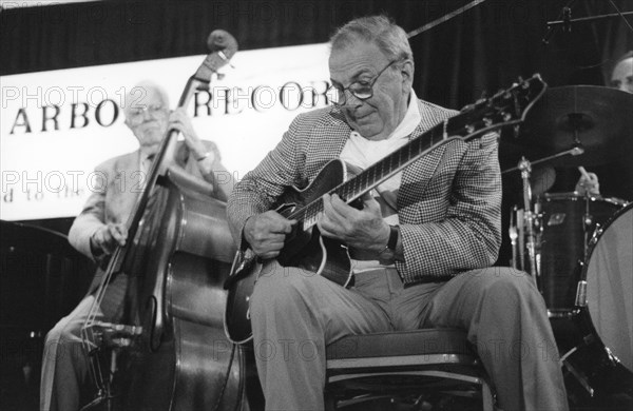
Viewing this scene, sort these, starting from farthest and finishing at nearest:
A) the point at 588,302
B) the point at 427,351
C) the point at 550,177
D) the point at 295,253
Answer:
the point at 550,177, the point at 588,302, the point at 295,253, the point at 427,351

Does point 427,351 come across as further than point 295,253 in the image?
No

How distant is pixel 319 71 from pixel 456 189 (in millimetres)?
1741

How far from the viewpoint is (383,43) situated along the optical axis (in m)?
2.51

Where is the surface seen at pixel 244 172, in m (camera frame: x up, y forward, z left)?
(0.16, 3.85, 0.35)

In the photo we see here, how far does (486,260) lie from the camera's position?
7.28 ft

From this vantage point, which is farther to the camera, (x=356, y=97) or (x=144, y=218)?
(x=144, y=218)

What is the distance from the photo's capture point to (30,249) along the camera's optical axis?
12.2 feet

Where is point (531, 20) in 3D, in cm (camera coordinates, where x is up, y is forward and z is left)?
(88, 377, -102)

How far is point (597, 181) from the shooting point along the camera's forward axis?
11.7ft

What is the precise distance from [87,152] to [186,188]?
83cm

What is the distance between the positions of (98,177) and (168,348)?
142 centimetres

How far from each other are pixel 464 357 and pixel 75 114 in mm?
2924

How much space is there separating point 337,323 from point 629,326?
4.84 feet

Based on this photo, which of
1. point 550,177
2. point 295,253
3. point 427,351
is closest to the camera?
point 427,351

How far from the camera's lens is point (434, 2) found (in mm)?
3883

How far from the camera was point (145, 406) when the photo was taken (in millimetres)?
2906

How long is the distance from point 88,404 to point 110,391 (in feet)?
0.52

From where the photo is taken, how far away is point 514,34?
3.79 meters

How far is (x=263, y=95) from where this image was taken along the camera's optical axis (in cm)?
393

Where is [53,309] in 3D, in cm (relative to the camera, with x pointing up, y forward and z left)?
(-50, 384, 127)

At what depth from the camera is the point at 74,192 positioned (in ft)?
13.4
